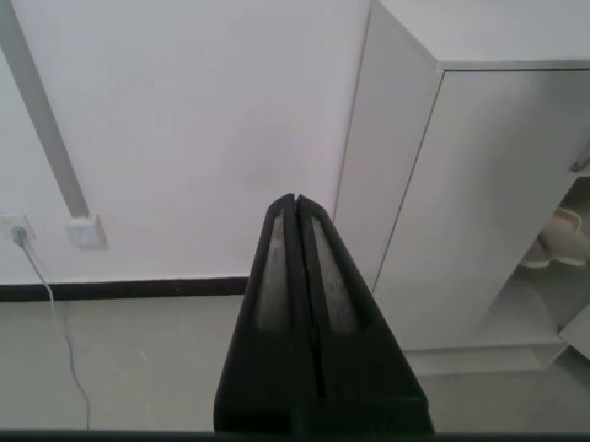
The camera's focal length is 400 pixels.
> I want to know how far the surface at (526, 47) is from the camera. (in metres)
0.465 m.
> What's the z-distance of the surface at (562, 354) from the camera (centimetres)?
111.4 cm.
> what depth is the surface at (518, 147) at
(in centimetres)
52.6 cm.
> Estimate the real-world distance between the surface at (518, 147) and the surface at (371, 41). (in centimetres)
28.0 cm.
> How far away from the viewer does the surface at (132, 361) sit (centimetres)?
97.7 cm.
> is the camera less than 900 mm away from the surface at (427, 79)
Yes.
